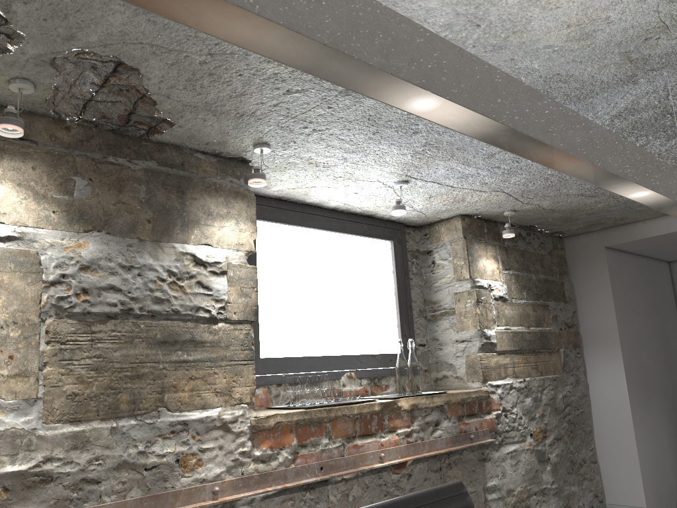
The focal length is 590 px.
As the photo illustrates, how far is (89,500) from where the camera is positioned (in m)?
1.88

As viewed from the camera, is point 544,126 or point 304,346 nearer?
point 544,126

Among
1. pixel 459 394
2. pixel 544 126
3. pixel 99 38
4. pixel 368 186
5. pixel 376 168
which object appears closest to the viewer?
pixel 544 126

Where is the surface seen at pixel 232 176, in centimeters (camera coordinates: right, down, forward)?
(-46, -33, 252)

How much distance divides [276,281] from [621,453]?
9.45ft

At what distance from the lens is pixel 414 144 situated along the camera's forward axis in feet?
8.25

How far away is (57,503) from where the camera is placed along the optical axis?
182 centimetres

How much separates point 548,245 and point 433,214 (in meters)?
1.20

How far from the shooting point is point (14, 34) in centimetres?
159

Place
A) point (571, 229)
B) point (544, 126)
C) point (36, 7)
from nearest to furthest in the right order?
1. point (544, 126)
2. point (36, 7)
3. point (571, 229)

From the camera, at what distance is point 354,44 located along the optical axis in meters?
0.81

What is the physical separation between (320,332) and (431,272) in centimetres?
99

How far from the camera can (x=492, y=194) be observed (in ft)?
10.9

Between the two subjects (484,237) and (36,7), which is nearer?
(36,7)

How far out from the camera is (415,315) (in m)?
3.75

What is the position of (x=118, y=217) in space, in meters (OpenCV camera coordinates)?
(-0.80, -0.13, 2.13)

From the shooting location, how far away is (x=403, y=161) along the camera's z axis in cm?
270

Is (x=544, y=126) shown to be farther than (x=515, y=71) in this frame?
No

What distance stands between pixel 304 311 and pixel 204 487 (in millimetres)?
1202

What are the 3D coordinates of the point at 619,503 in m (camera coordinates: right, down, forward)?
(1.99, 1.77, 4.15)

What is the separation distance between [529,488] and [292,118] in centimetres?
273

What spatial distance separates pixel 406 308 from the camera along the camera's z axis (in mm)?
3689

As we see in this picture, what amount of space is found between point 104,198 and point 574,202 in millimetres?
2748
